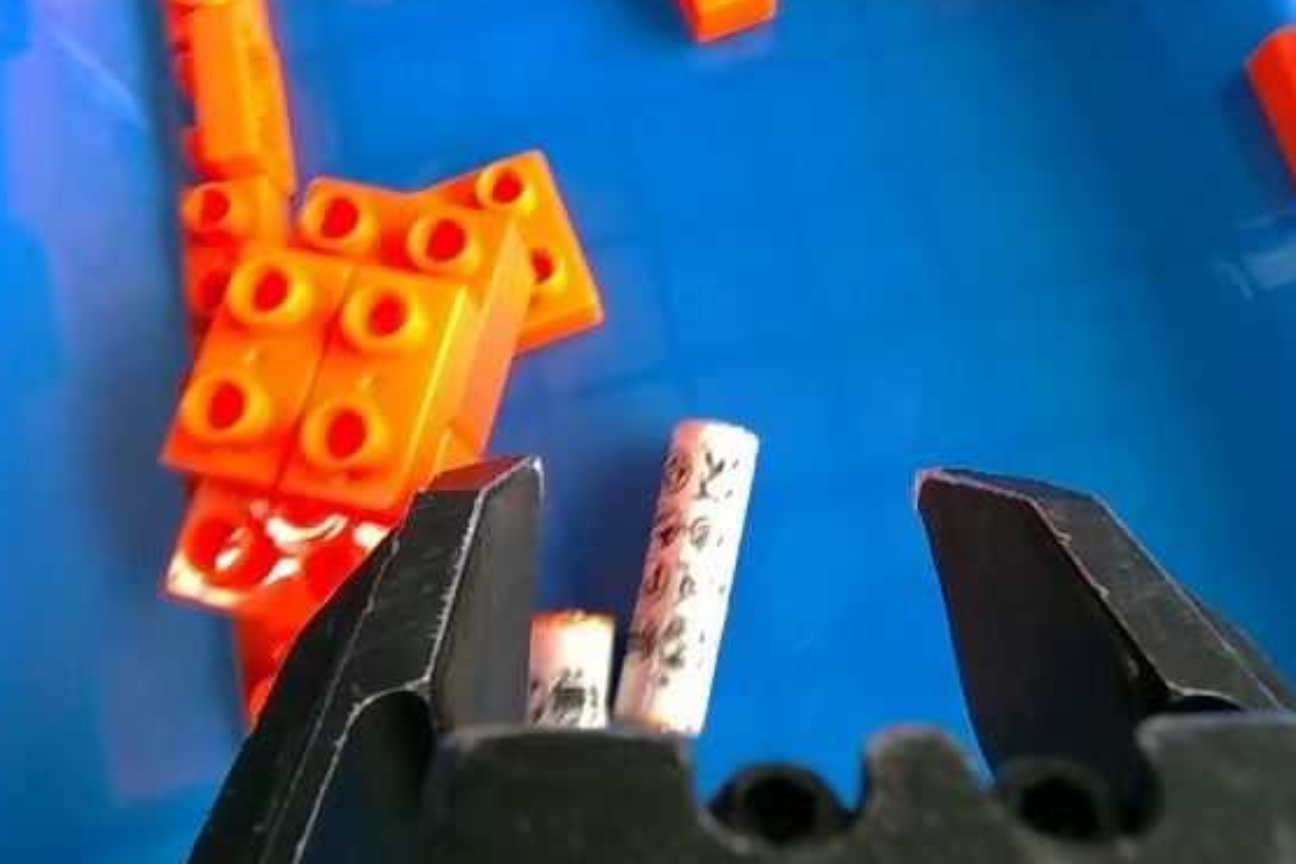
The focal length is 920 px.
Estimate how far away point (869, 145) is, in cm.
16.5
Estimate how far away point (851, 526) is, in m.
0.15
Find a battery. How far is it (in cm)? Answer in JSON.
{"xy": [666, 680], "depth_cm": 13.5}
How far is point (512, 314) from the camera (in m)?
0.14
